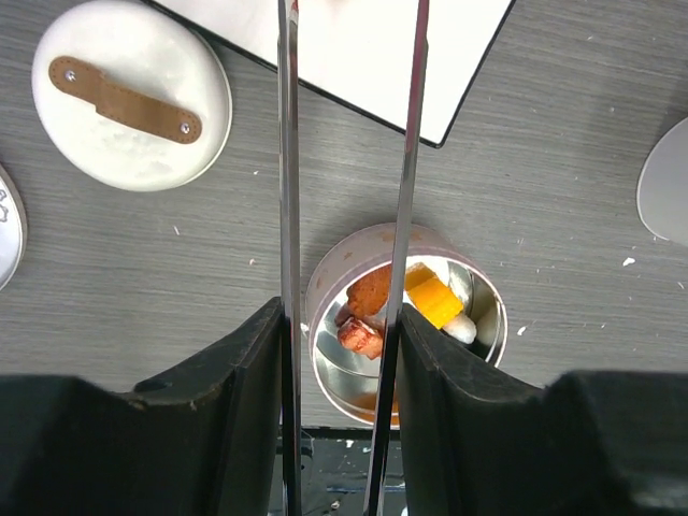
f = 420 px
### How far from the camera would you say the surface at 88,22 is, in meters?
The z-distance from the camera to the surface at 88,22 is 0.224 meters.

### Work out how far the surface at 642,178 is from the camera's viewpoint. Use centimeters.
From where the picture was taken, the surface at 642,178 is about 32.6 centimeters away.

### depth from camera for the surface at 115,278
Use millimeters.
The distance from the camera to the surface at 115,278 is 302 millimeters.

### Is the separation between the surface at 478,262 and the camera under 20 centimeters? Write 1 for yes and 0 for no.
0

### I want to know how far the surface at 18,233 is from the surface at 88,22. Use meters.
The surface at 18,233 and the surface at 88,22 are 0.144 meters apart.

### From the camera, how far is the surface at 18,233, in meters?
In this image, the depth of the surface at 18,233 is roughly 0.274 meters.

